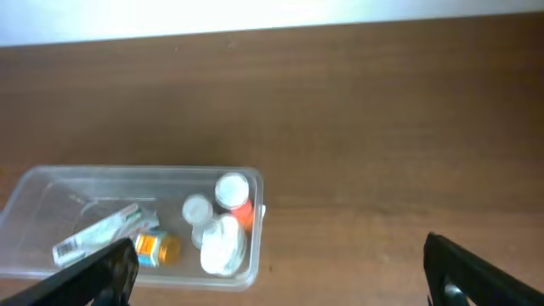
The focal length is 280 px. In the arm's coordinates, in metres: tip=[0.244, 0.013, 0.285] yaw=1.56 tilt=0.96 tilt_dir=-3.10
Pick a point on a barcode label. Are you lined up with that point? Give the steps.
Barcode label: at (69, 246)
Spot straight below the gripper: (288, 296)
Offset right in the picture ≈ -0.281 m
Offset up in the picture ≈ 0.055 m
Picture right, in the arm's axes = (cos(yaw), sin(yaw)) = (cos(1.56), sin(1.56)) = (0.011, 1.000)
Picture up, in the arm's axes = (-sin(yaw), cos(yaw)) = (-1.000, 0.011)
Move = offset right * picture right + offset up * picture up = -0.281 * (0.011, 1.000) + 0.055 * (-1.000, 0.011) = (-0.058, -0.280) m
Goal = tip + move = (0.244, 0.013) + (-0.058, -0.280) = (0.186, -0.267) m
Distance to move = sqrt((-0.058)^2 + (-0.280)^2) = 0.286 m
Lined up (within 0.02 m)? 0.286 >= 0.02, so no
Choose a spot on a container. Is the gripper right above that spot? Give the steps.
Container: at (65, 196)
Spot straight below the gripper: (288, 296)
Offset right in the picture ≈ -0.323 m
Offset up in the picture ≈ 0.128 m
Picture right, in the arm's axes = (cos(yaw), sin(yaw)) = (cos(1.56), sin(1.56)) = (0.011, 1.000)
Picture up, in the arm's axes = (-sin(yaw), cos(yaw)) = (-1.000, 0.011)
Move = offset right * picture right + offset up * picture up = -0.323 * (0.011, 1.000) + 0.128 * (-1.000, 0.011) = (-0.132, -0.322) m
Goal = tip + move = (0.244, 0.013) + (-0.132, -0.322) = (0.112, -0.309) m
Distance to move = sqrt((-0.132)^2 + (-0.322)^2) = 0.348 m
Lined up (within 0.02 m)? 0.348 >= 0.02, so no
